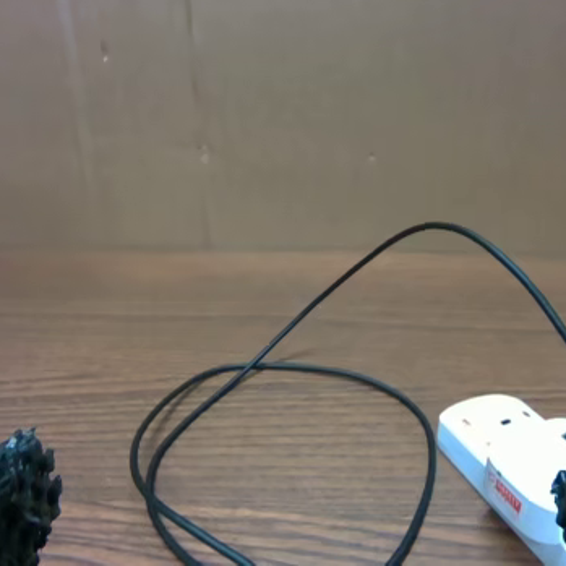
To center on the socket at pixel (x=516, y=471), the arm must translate right.
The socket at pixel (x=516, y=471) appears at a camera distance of 261 mm.
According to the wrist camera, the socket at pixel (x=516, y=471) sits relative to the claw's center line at 128 mm down.
